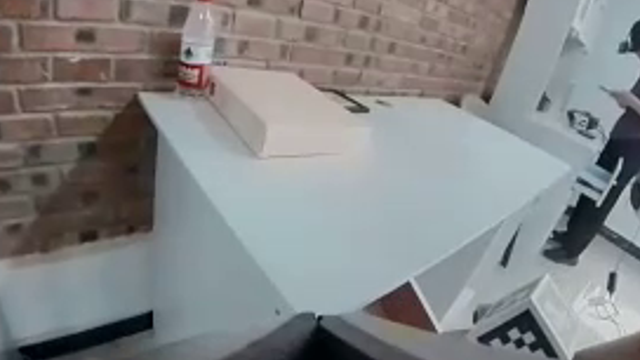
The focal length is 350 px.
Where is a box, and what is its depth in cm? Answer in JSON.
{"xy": [281, 114], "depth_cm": 63.1}
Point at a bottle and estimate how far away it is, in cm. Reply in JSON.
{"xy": [196, 57], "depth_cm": 68.3}
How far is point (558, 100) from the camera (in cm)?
218.2
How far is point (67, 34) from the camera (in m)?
0.566
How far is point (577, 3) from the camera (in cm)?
147.0
